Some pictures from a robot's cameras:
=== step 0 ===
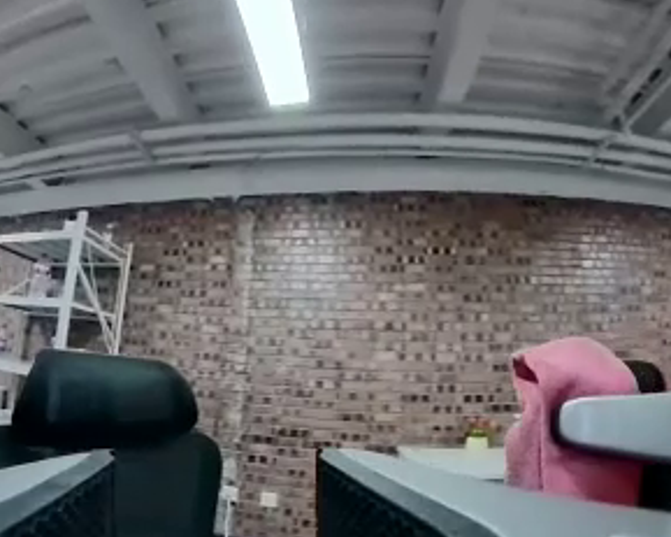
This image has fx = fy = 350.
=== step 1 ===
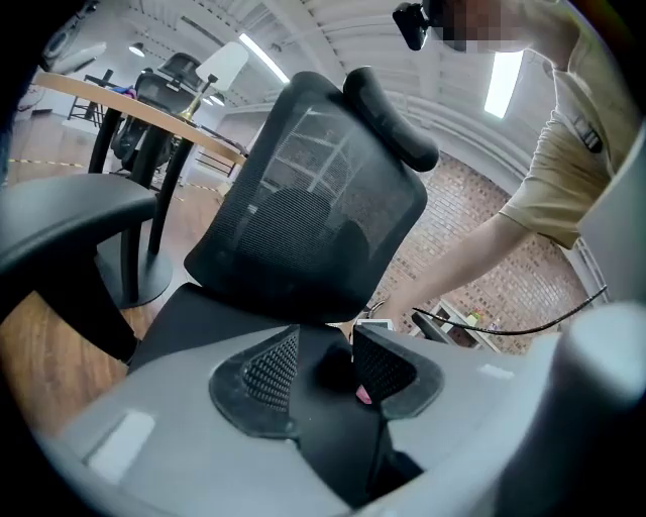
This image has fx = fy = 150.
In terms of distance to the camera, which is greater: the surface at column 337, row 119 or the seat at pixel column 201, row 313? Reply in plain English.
The surface at column 337, row 119 lies farther out.
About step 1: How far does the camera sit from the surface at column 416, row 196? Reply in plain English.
It's 0.43 meters away.
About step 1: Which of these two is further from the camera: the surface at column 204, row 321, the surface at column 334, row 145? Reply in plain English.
The surface at column 334, row 145 is more distant.
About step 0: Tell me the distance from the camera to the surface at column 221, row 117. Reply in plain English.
Its depth is about 2.43 meters.
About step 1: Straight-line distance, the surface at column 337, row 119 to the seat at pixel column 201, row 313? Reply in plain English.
Somewhere around 0.50 meters.
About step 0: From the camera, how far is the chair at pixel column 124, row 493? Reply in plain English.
Roughly 0.47 meters from the viewpoint.
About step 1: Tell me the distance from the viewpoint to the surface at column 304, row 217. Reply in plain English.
The surface at column 304, row 217 sits about 0.29 meters away.
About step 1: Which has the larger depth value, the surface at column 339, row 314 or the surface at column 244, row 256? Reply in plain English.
Probably the surface at column 339, row 314.
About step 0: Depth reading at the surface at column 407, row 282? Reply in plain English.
I'd say 2.30 meters.
